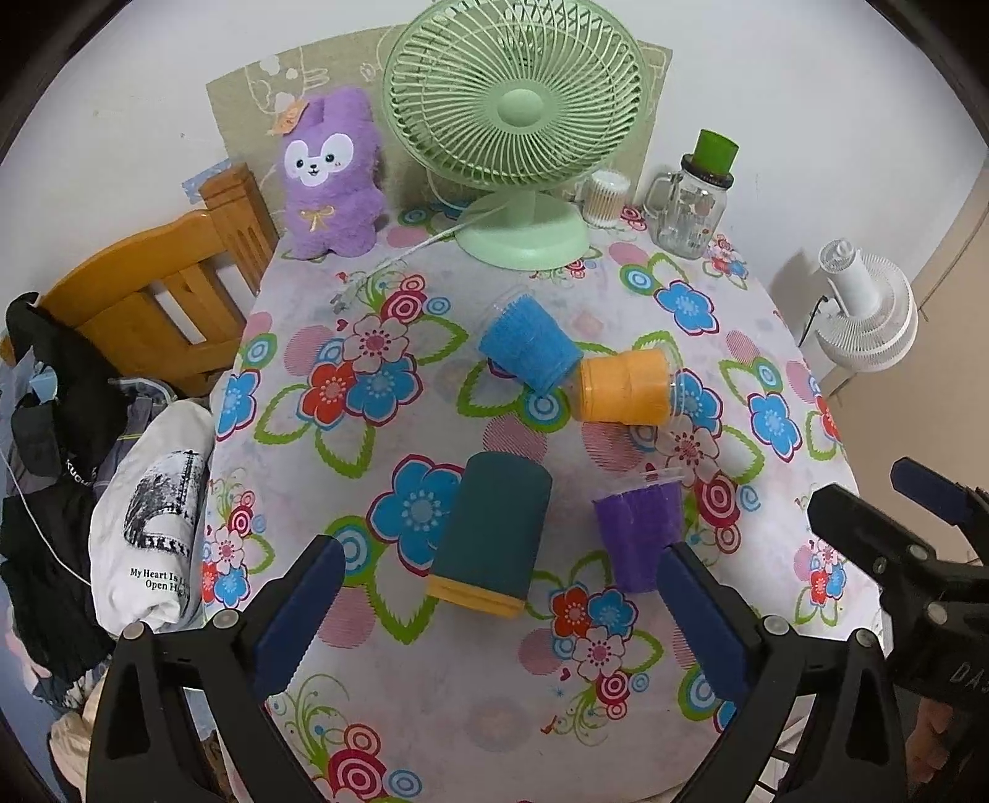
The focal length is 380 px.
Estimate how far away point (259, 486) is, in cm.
29.5
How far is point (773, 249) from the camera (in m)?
0.594
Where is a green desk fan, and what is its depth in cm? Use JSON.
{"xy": [516, 124], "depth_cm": 22.3}
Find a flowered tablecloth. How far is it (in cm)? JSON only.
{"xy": [395, 710], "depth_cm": 22.3}
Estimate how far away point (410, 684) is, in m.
0.233
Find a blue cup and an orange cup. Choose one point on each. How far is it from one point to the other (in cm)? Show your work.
Blue cup: pixel (531, 348), depth ≈ 30.3 cm
Orange cup: pixel (625, 385), depth ≈ 28.6 cm
Offset in the image plane ≈ 7.9 cm
Depth offset = 30.3 − 28.6 = 1.7 cm
Distance = √(offset in the image plane² + depth offset²) = √(7.9² + 1.7²) = 8.1 cm
